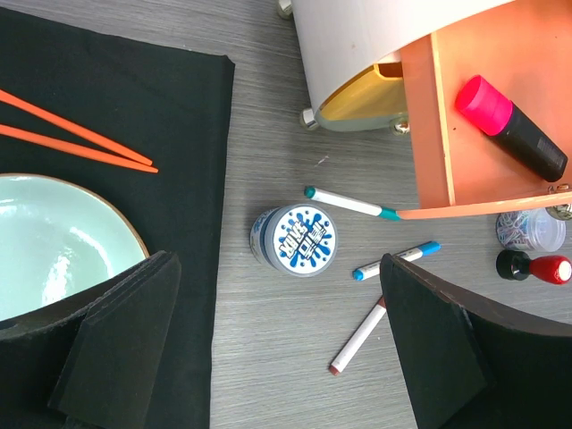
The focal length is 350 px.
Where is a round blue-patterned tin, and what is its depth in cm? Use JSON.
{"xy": [292, 237], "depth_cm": 30.0}
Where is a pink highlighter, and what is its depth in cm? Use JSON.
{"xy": [487, 109], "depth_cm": 22.1}
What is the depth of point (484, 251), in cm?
47.0
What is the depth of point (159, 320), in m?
0.125
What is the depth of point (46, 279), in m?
0.285
